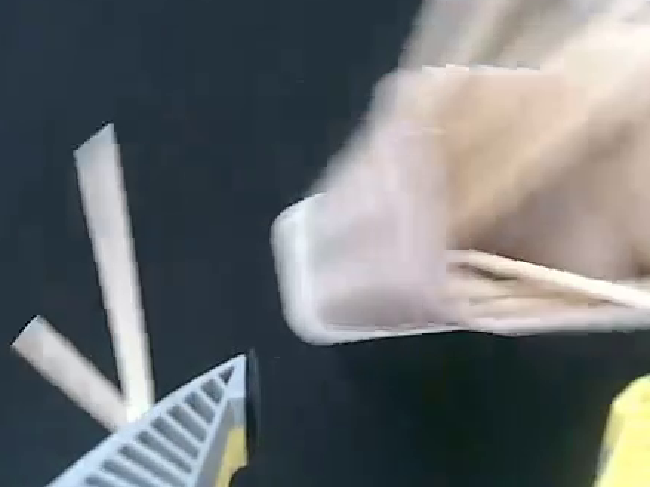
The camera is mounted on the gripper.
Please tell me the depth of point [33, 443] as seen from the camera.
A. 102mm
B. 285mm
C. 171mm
B. 285mm
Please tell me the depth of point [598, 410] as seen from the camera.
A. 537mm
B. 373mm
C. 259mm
B. 373mm
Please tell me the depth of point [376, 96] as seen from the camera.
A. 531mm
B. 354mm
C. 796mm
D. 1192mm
B. 354mm
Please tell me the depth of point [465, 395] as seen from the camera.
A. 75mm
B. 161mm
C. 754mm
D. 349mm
D. 349mm
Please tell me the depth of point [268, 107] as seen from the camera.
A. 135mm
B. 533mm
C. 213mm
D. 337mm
D. 337mm
